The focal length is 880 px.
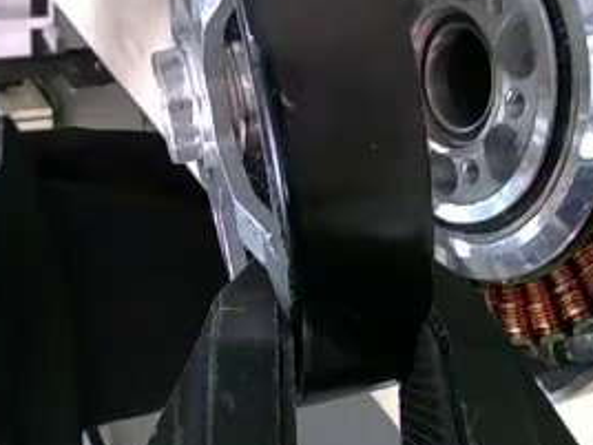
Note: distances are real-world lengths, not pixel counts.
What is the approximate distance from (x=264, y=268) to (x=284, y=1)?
2.8 cm

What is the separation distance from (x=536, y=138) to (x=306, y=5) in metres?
0.058

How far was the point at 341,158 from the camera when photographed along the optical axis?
7.2 cm

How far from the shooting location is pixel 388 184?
7.4cm

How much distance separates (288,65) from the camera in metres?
0.069

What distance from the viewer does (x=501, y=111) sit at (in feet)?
0.406

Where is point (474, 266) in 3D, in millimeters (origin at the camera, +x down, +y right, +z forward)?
(6, 26, 133)

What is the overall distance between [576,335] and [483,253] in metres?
0.019

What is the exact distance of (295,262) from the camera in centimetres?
7.4

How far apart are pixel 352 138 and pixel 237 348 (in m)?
0.020

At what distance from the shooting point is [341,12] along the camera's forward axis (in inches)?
2.77

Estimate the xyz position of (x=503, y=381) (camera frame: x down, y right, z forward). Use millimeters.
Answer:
(13, 17, 76)

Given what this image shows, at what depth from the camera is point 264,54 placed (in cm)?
6.9

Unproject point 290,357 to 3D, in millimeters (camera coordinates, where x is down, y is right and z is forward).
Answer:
(11, -1, 76)

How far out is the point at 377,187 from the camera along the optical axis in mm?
74

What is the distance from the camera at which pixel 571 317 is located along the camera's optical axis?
0.118 meters
